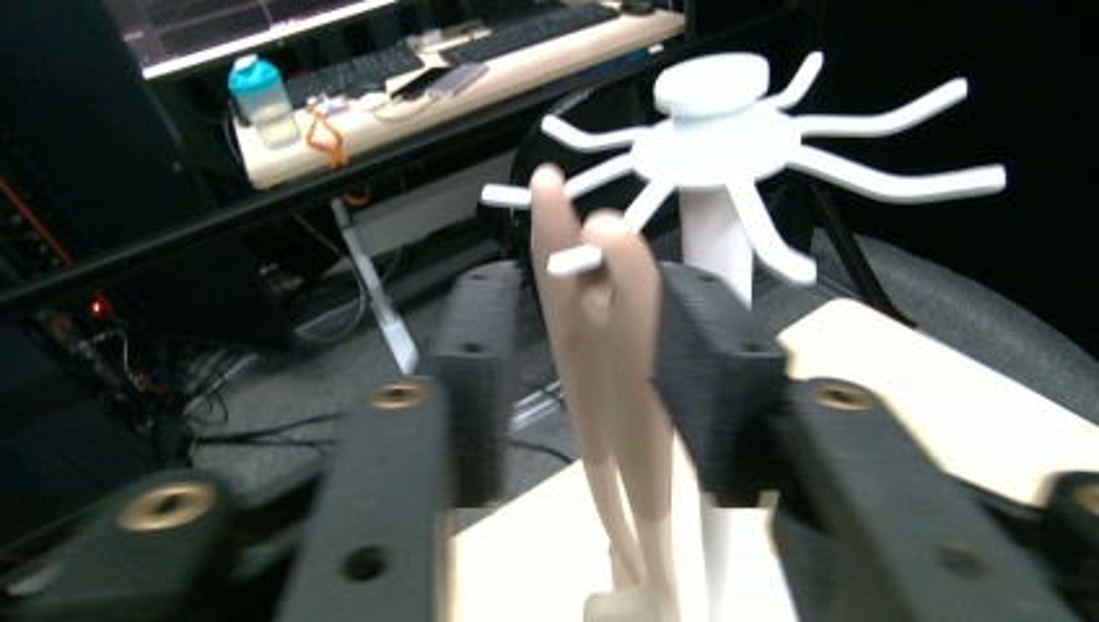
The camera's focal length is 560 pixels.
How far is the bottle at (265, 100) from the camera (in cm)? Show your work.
Actual size: about 7.8 cm
Edge pixels: (245, 110), (283, 92)
Apparent size = sqrt((283 - 245)^2 + (110 - 92)^2) = 42 px
Distance = focal length * actual size / apparent size = 560 * 7.8 / 42 = 104.0 cm
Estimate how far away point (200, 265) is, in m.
1.482
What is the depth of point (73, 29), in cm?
105.8
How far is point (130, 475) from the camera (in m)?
1.328
